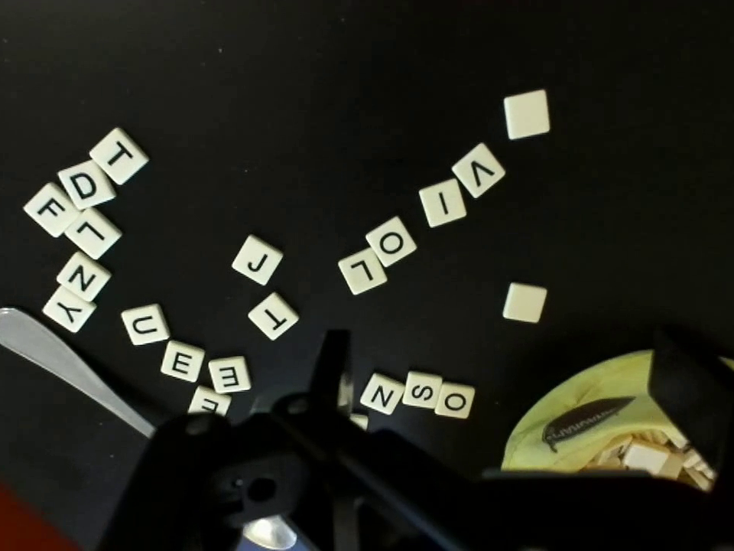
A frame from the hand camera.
So how far is pixel (105,364) from the blank-faced block located at (525,301)?
A. 174.4 cm
B. 22.2 cm
C. 87.7 cm
D. 44.1 cm
B
So how far is pixel (527,125) from pixel (40,234)?
A. 23.7 cm
B. 14.5 cm
A
So how far is pixel (15,146) from pixel (172,24)?
A. 19.8 cm
B. 9.2 cm
C. 91.6 cm
D. 42.6 cm
B
